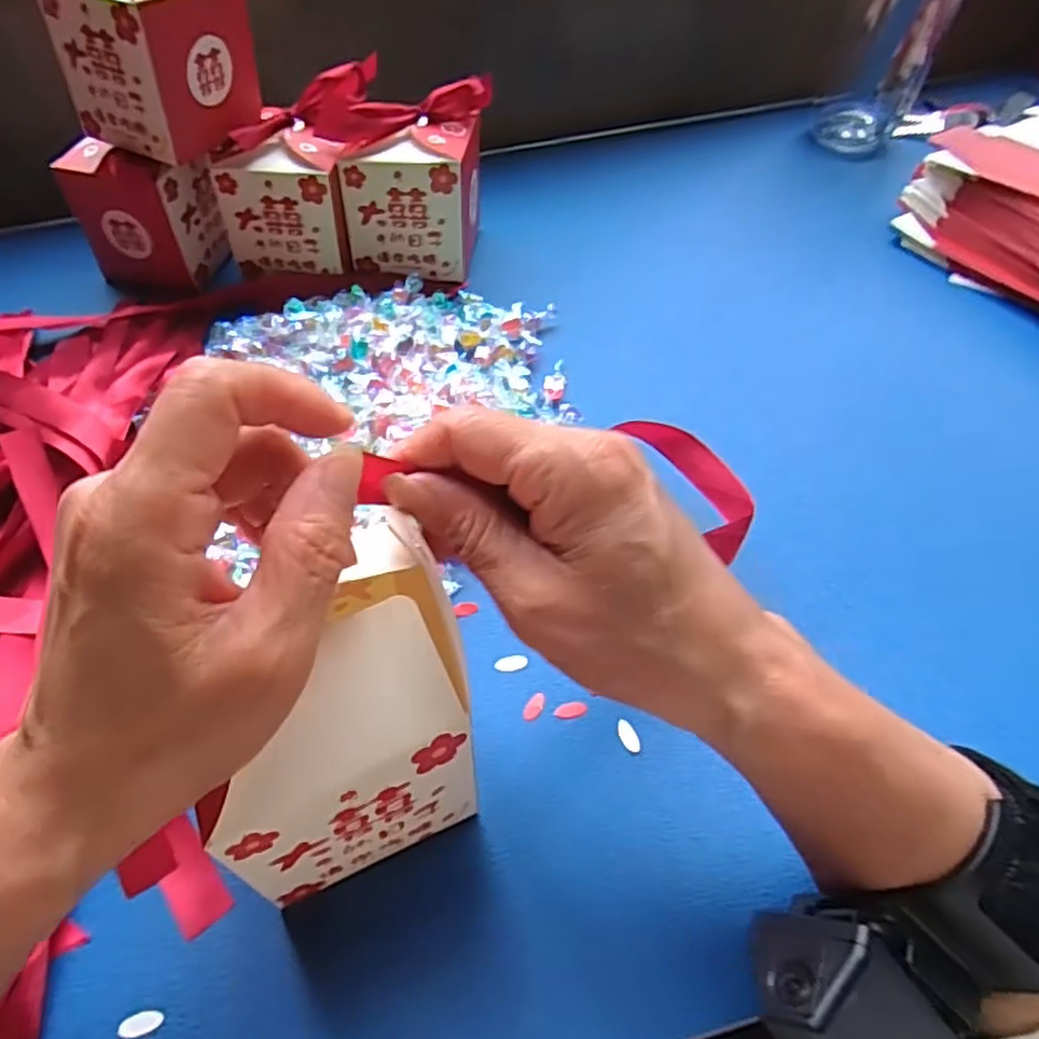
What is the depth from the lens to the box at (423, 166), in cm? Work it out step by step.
Edges: (458, 80), (457, 283)
Actual size across the view ≈ 14.0 cm
Size in pixels = sqrt((458 - 457)^2 + (283 - 80)^2) = 203 px
Focal length ≈ 690 px
Distance from the camera = focal length * actual size / size in pixels = 690 * 14.0 / 203 = 47.6 cm
